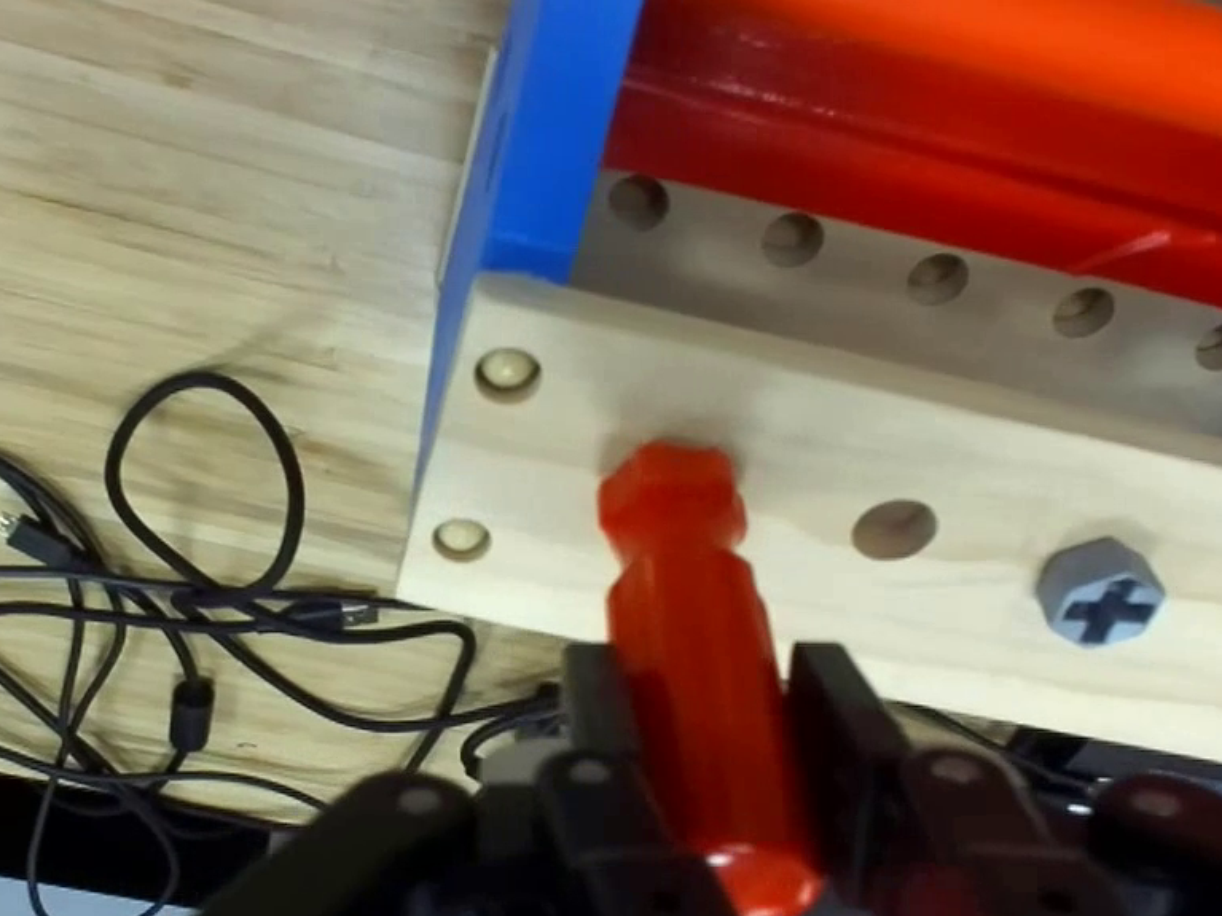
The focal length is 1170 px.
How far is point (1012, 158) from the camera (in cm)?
28.3
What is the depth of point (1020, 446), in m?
0.20
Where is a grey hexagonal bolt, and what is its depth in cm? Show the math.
Location: (1100, 587)
Opposite edges: (1080, 543), (1120, 642)
Size in pixels = √((1120 − 1080)² + (642 − 543)²) = 107 px
Physical size ≈ 2.1 cm
Depth = focal length × physical size / size in pixels = 1170 × 2.1 / 107 = 23.0 cm
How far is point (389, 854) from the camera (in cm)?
10.9
